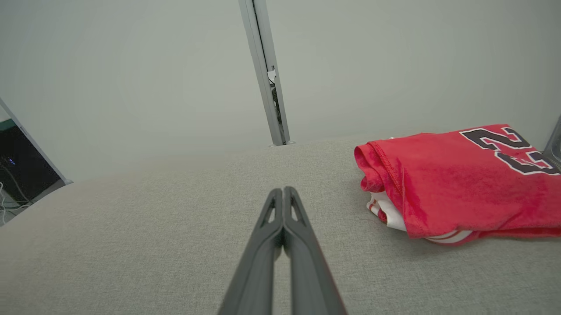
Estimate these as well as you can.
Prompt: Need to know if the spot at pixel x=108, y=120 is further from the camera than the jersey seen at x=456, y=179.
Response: yes

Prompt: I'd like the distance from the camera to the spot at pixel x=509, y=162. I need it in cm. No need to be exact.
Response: 23 centimetres, roughly.

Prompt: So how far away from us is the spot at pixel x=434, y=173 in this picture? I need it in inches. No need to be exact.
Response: Roughly 9 inches from the viewpoint.

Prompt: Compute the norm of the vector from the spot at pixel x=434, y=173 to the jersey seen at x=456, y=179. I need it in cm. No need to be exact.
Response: 2 centimetres or so.

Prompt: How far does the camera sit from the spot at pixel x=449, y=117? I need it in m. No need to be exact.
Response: I'd estimate 0.73 metres.

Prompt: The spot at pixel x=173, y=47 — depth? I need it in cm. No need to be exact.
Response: 67 centimetres, roughly.

